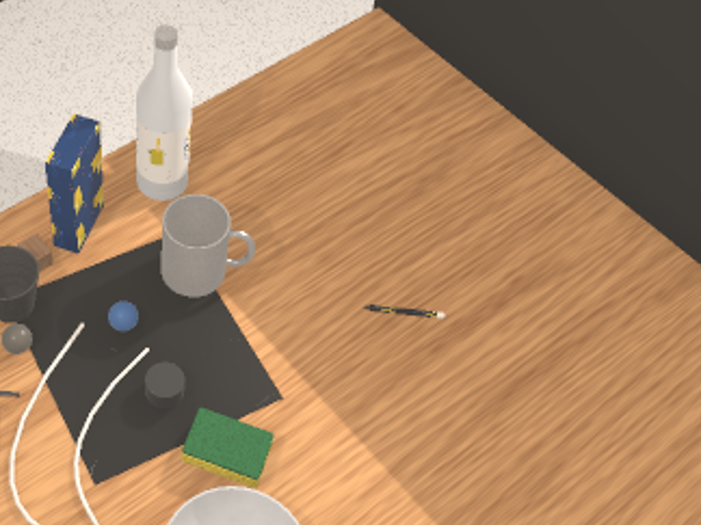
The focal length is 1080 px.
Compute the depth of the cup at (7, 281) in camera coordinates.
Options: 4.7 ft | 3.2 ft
4.7 ft
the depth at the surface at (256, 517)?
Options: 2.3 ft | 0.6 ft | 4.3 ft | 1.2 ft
4.3 ft
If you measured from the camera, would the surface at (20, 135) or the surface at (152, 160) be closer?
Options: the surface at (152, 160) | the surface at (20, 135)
the surface at (152, 160)
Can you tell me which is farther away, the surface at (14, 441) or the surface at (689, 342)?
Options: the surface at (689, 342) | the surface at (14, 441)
the surface at (689, 342)
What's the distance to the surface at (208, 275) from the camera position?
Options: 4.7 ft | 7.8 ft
4.7 ft
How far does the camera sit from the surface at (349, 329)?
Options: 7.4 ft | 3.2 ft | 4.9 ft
4.9 ft
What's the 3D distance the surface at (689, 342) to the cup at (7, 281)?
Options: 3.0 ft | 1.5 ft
3.0 ft
